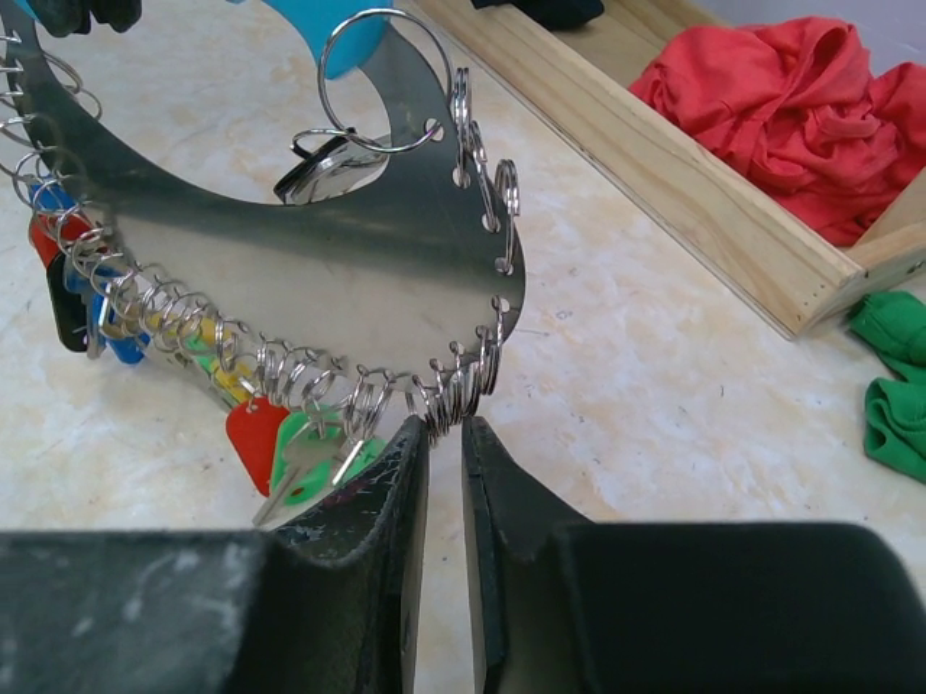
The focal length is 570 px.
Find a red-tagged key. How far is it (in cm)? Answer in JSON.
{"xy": [47, 249], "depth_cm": 19.4}
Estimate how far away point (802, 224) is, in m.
0.312
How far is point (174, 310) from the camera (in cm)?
17.6
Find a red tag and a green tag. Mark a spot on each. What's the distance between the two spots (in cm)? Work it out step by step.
Red tag: at (252, 425), depth ≈ 19.2 cm
Green tag: at (310, 485), depth ≈ 20.3 cm
Offset in the image plane ≈ 2.8 cm
Depth offset = 20.3 - 19.2 = 1.1 cm
Distance = √(offset in the image plane² + depth offset²) = √(2.8² + 1.1²) = 3.0 cm
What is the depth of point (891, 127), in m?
0.381
